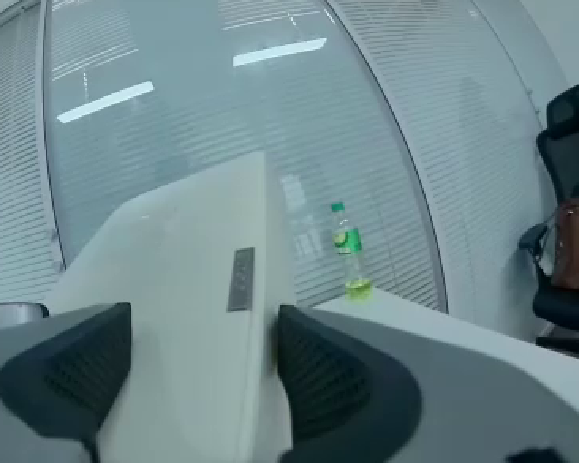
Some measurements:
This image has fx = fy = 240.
**Depth of the surface at (165,62) from the viewer? In cm, please. Return JSON.**
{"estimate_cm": 54.4}

**What's the camera's distance to the surface at (320,173)? In cm, please. Return JSON.**
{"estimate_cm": 67.9}

**Give me the range from the camera to the surface at (326,228). In cm, please. Return JSON.**
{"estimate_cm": 68.8}

**What distance is the surface at (337,84) from the camera at? In cm, please. Return JSON.**
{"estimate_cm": 68.8}

**Give me the direct distance from the surface at (165,62) to the surface at (374,203). In cm, please. Return JSON.**
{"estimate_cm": 76.9}

**Give an estimate of the distance between the surface at (315,245) and the surface at (426,169). In cm, please. Return JSON.**
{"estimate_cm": 44.2}

**Quick sanity check: the surface at (315,245) more than 30 centimeters out from the camera? Return JSON.**
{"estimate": true}

**Tell me how far into the scene the surface at (426,169) sits, measured from the camera. In cm, please. Return JSON.**
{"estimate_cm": 75.6}

